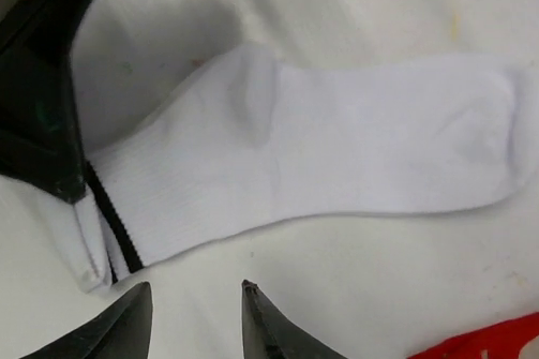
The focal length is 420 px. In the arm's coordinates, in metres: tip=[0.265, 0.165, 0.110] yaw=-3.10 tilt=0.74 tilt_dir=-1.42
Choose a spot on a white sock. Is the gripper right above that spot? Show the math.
White sock: pixel (261, 141)
Going straight down, the gripper lands at: (219, 248)
Gap right in the picture ≈ 0.025 m
Gap up in the picture ≈ 0.061 m
Picture right, in the arm's axes = (cos(yaw), sin(yaw)) = (cos(-3.10), sin(-3.10)) = (-0.999, -0.042)
Picture up, in the arm's axes = (-sin(yaw), cos(yaw)) = (0.042, -0.999)
Move = gap right × picture right + gap up × picture up = 0.025 × (-0.999, -0.042) + 0.061 × (0.042, -0.999) = (-0.022, -0.062) m
New position = tip + move = (0.265, 0.165) + (-0.022, -0.062) = (0.243, 0.103) m
Length of the move = √((-0.022)² + (-0.062)²) = 0.066 m
Lined up (within 0.02 m)? 0.066 ≥ 0.02, so no
